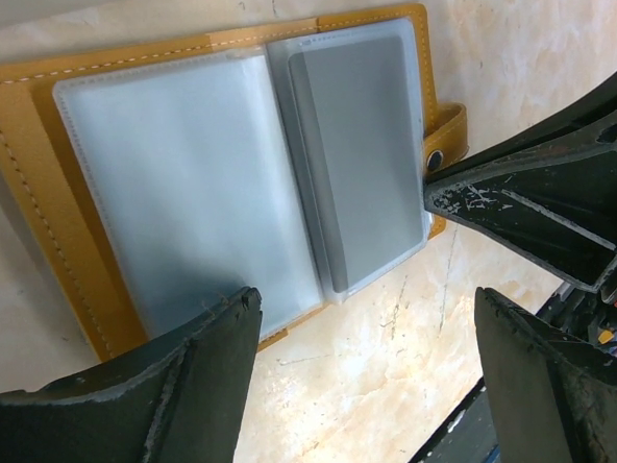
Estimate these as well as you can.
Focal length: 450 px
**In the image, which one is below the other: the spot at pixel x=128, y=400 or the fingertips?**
the spot at pixel x=128, y=400

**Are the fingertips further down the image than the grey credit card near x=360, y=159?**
yes

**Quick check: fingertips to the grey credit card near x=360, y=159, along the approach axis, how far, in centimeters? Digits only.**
4.8

